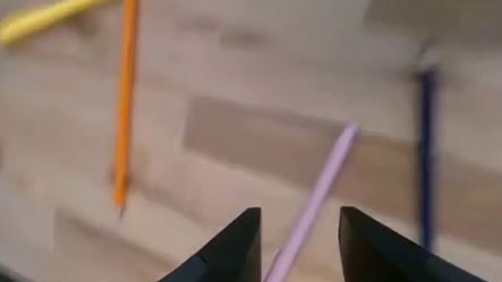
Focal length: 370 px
Question: If the gripper moved a little to the right in this view, would it get closer to the dark pencil at [425, 147]?
Answer: Yes

Question: Suppose the camera were aimed squarely at the dark pencil at [425, 147]. Which way, left or right, should it pan to center the salmon pencil at [313, 210]?
Answer: Left

